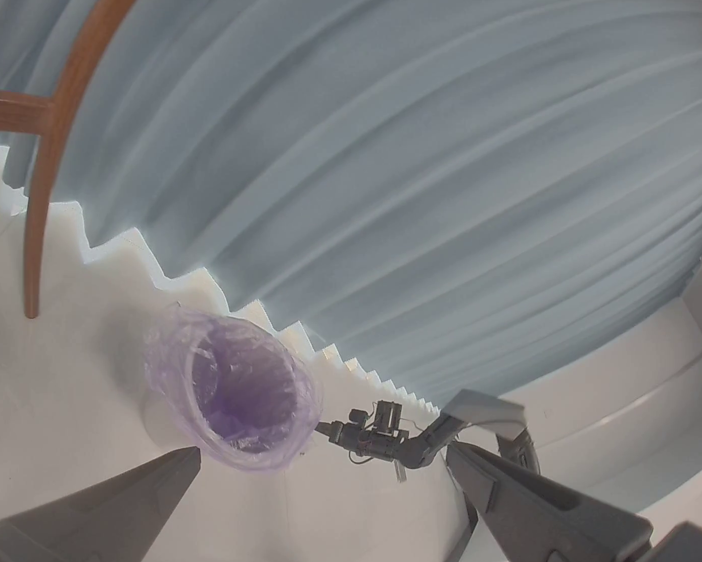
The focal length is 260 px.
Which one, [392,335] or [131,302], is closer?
[131,302]

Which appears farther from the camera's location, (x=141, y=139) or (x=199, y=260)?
(x=199, y=260)

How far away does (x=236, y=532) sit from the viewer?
363 millimetres

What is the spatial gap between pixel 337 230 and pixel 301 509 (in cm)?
73.3

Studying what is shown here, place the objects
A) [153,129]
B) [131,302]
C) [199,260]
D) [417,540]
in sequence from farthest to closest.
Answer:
[417,540] > [199,260] > [131,302] > [153,129]

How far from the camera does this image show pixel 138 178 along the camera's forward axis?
385 millimetres

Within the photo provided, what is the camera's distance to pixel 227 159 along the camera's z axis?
464 mm

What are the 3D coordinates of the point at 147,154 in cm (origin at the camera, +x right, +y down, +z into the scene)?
(-33.5, -23.1, 35.2)

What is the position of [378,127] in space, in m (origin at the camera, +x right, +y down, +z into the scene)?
(0.062, -0.317, 0.514)

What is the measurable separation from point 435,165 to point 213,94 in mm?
422

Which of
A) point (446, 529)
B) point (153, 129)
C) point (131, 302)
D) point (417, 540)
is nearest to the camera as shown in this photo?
point (153, 129)

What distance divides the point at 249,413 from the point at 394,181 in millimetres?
534

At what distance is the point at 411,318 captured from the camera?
982 millimetres

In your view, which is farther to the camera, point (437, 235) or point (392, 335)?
point (392, 335)

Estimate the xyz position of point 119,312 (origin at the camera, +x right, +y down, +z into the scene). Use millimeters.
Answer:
(-499, 52, 434)

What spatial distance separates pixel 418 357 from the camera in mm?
1233

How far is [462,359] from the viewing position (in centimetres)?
134.7

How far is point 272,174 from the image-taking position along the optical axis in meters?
0.459

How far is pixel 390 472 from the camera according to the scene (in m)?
1.040

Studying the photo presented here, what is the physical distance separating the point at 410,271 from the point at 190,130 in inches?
26.57

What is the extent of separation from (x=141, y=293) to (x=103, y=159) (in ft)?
1.031

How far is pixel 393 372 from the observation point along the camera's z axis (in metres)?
1.335

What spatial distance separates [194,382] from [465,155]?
61.4cm
